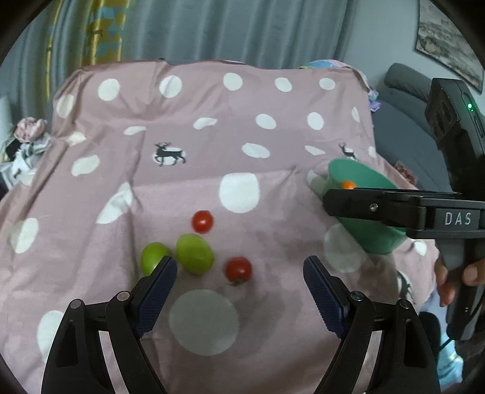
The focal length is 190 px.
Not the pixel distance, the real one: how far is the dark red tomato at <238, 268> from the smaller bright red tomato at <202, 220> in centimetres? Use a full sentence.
The actual distance between the dark red tomato at <238, 268> and the smaller bright red tomato at <202, 220> is close to 8 centimeters.
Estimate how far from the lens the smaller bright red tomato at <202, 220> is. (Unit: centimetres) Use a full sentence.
The smaller bright red tomato at <202, 220> is at a depth of 23 centimeters.
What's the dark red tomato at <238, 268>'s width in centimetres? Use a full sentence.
In reality, the dark red tomato at <238, 268> is 3 centimeters wide.
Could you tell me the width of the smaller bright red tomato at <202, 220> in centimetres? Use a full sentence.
Measured across, the smaller bright red tomato at <202, 220> comes to 3 centimeters.
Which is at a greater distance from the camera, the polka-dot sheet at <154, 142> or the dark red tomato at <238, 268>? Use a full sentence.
Between the polka-dot sheet at <154, 142> and the dark red tomato at <238, 268>, the greater distance from the camera belongs to the polka-dot sheet.
